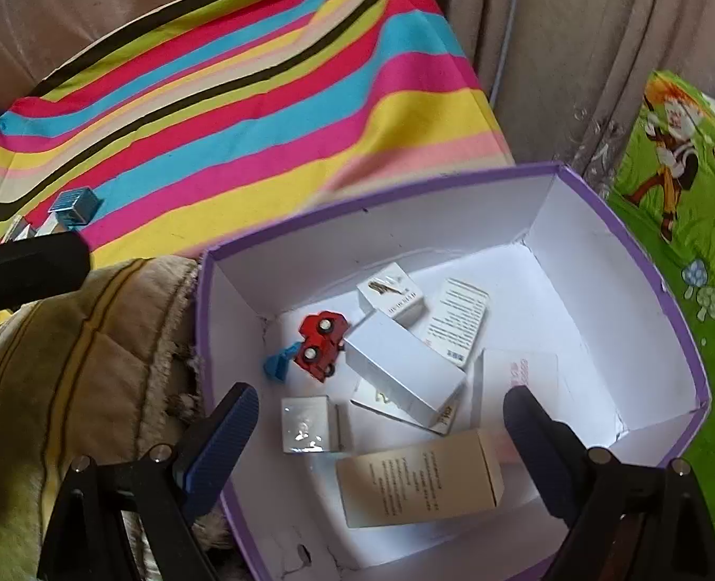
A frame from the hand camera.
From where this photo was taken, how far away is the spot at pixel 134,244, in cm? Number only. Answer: 21.6
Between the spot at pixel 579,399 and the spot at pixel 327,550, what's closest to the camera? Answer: spot at pixel 327,550
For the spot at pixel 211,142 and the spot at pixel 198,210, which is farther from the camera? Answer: spot at pixel 211,142
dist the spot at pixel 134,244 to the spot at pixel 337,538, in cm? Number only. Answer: 28.0
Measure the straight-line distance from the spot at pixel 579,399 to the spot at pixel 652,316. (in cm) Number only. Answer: 10.2
